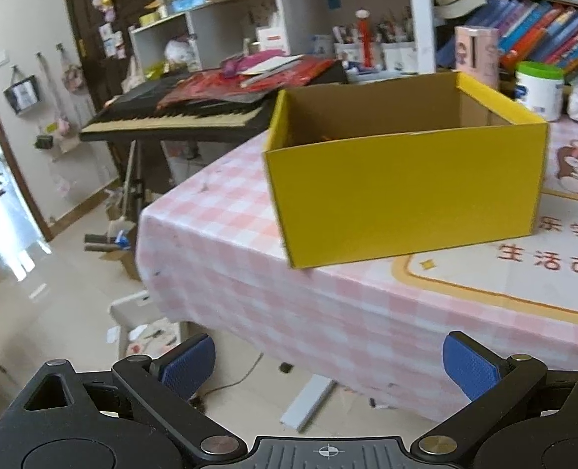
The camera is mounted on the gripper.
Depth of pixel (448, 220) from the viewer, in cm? 29.8 centimetres
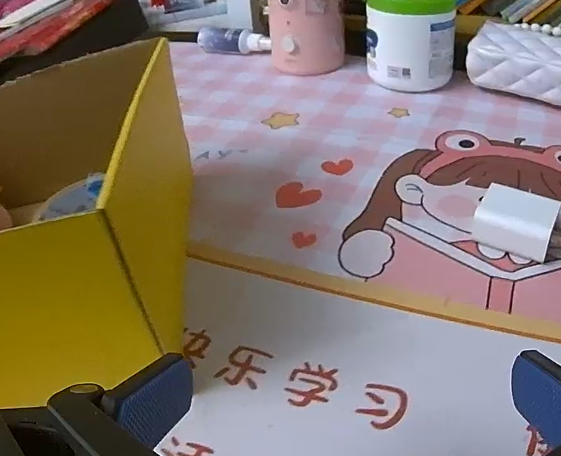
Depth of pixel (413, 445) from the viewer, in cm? 21.6 centimetres
